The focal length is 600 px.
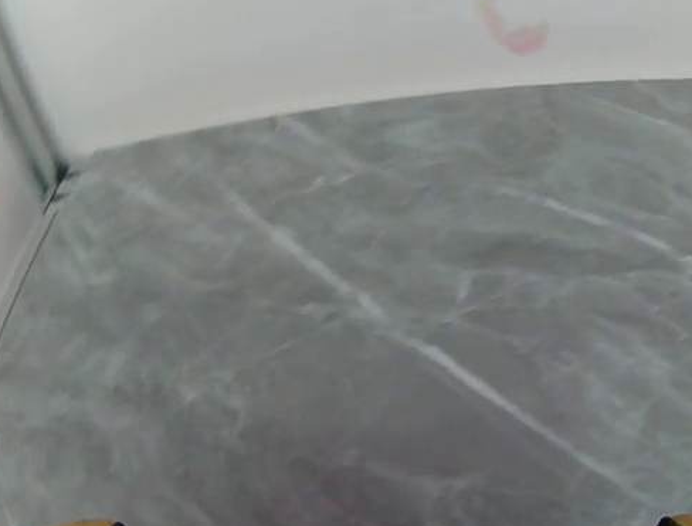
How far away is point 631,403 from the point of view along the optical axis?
8.73 inches

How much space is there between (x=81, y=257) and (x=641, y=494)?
34.3 centimetres

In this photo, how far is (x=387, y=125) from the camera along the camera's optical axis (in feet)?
1.302

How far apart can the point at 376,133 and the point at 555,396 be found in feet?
0.737

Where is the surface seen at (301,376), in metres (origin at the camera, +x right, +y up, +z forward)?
(-0.021, -0.051, 0.264)

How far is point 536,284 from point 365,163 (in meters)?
0.142

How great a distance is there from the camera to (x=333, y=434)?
24.0cm

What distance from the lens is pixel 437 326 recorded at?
0.890 ft

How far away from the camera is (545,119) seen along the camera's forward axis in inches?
14.71

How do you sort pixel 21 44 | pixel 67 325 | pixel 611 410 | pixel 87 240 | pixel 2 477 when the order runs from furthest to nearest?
pixel 21 44 → pixel 87 240 → pixel 67 325 → pixel 2 477 → pixel 611 410

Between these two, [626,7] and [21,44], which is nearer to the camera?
[626,7]

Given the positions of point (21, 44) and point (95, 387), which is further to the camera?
point (21, 44)

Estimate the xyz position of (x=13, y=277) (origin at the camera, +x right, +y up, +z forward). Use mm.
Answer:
(-244, -10, 380)

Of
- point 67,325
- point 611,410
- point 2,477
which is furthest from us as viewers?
point 67,325

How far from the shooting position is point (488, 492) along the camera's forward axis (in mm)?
209

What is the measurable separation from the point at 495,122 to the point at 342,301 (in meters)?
0.174

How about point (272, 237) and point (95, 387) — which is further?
point (272, 237)

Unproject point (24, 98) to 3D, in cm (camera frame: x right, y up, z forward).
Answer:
(-27.7, 13.9, 43.3)

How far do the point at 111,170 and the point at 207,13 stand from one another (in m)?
0.139

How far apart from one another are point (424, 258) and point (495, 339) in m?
0.063

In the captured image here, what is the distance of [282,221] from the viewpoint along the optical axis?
0.343 meters

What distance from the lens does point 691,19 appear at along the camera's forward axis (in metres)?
0.384

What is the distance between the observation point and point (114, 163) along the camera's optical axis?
43.3 cm
